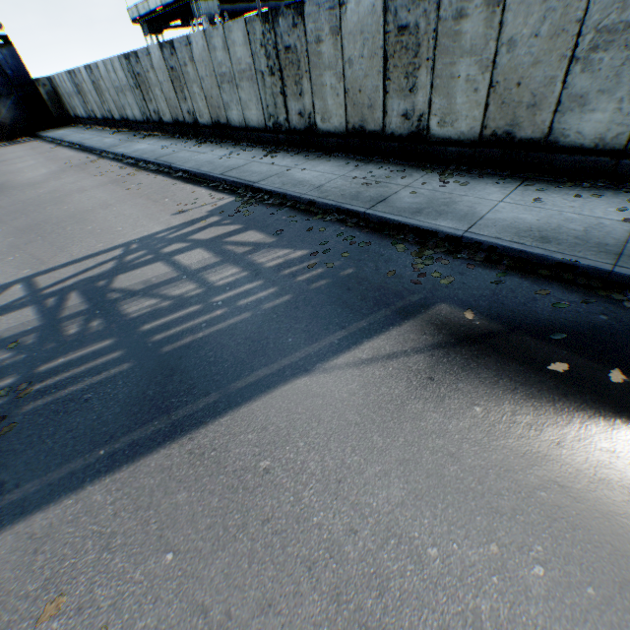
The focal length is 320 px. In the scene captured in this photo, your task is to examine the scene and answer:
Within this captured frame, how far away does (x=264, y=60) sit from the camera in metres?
9.58

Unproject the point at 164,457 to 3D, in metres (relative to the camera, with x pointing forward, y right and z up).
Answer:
(2.96, -1.41, -1.33)

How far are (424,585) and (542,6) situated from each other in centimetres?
799

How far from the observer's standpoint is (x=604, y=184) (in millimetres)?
5586

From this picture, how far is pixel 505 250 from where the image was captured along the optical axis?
15.2 feet

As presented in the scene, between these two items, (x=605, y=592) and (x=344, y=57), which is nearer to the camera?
(x=605, y=592)

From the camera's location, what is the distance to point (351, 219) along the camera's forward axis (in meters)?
6.33

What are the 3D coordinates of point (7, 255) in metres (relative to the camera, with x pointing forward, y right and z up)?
(7.23, -7.06, 1.37)

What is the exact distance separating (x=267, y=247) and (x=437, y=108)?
5.01 m

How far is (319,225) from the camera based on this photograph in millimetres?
6332

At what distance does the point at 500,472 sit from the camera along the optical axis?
2.50 metres

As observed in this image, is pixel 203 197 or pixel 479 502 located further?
pixel 203 197

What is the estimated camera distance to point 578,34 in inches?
197

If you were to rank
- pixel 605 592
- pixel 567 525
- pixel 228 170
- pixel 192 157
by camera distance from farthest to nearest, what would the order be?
1. pixel 192 157
2. pixel 228 170
3. pixel 567 525
4. pixel 605 592

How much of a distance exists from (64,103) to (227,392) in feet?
117

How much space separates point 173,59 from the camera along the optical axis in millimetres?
12711

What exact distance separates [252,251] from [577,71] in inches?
246

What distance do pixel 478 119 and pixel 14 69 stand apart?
35.6 m

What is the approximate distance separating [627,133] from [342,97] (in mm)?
6176

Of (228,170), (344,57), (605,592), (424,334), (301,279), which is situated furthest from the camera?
(228,170)

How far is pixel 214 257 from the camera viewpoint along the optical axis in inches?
231

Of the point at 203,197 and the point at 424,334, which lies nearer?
the point at 424,334

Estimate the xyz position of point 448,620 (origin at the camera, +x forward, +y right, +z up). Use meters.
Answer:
(1.91, 0.81, -1.86)
